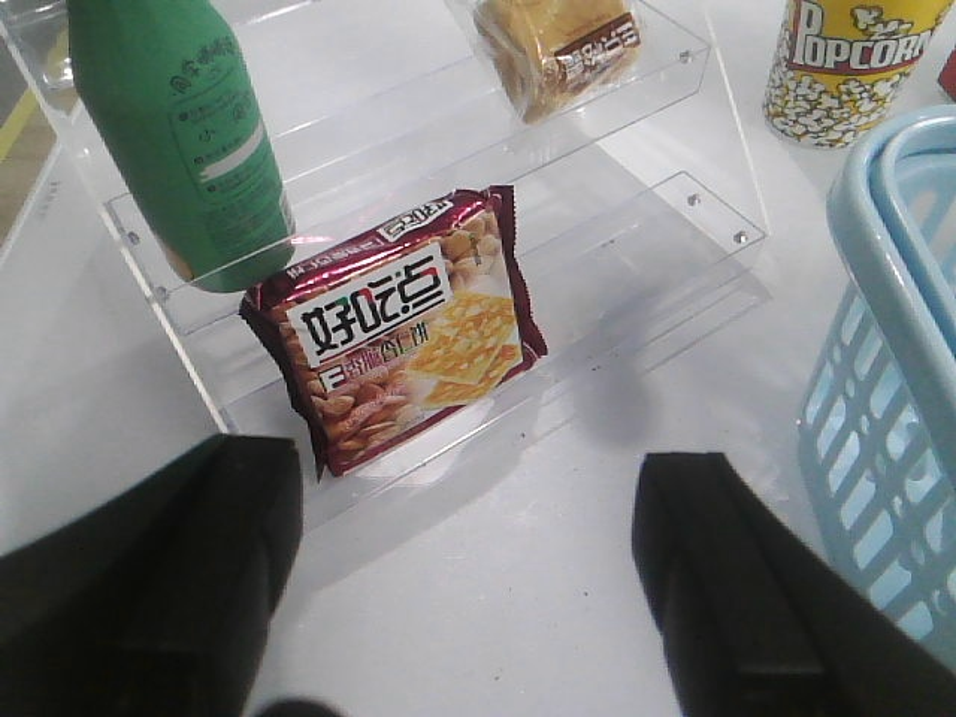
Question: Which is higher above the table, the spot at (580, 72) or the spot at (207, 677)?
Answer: The spot at (207, 677)

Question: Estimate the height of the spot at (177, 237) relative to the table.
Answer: 15 cm

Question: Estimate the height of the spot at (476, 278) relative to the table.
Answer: 10 cm

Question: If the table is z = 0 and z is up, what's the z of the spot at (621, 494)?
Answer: 0 cm

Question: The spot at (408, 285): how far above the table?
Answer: 11 cm

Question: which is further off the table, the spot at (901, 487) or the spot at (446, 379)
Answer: The spot at (901, 487)

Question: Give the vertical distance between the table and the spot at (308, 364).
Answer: 10 cm

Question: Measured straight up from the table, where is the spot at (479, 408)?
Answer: 0 cm

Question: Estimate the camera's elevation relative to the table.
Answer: 39 cm

